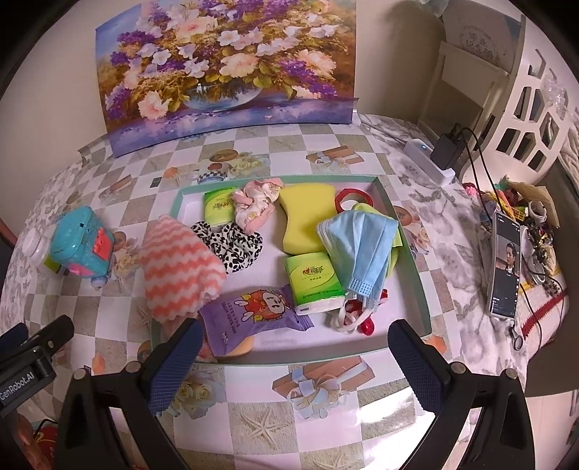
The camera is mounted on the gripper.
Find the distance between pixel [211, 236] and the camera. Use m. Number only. 0.248
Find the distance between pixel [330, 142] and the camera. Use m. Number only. 0.383
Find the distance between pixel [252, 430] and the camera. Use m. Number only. 0.169
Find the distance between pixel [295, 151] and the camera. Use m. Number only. 0.366
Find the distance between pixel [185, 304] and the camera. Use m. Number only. 0.184
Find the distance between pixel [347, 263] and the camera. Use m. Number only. 0.207
